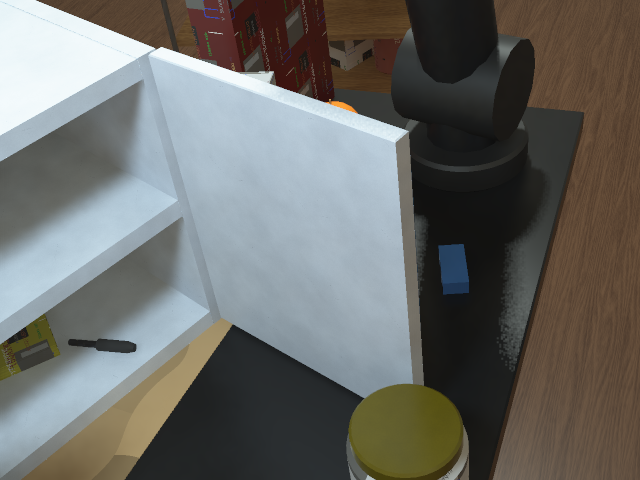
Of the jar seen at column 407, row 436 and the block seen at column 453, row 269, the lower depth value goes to the jar.
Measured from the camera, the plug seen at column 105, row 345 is 78.2 centimeters away.
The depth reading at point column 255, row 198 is 66.0 centimeters.
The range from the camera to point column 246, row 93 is 58.8 centimeters.
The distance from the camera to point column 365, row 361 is 69.4 centimeters.
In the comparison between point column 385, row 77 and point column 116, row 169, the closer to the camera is point column 116, row 169.
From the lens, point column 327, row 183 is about 58.8 centimeters away.
